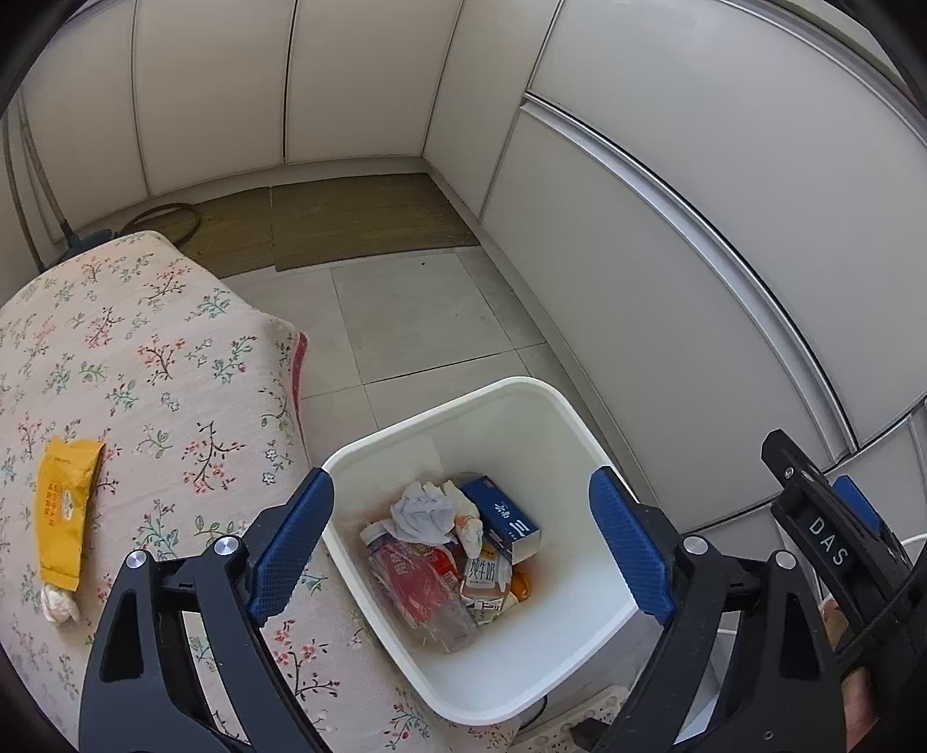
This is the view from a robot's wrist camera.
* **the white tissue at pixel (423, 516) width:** 7 cm
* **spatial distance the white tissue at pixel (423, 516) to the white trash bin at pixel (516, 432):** 13 cm
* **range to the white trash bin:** 35 cm
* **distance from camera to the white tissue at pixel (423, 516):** 35 cm
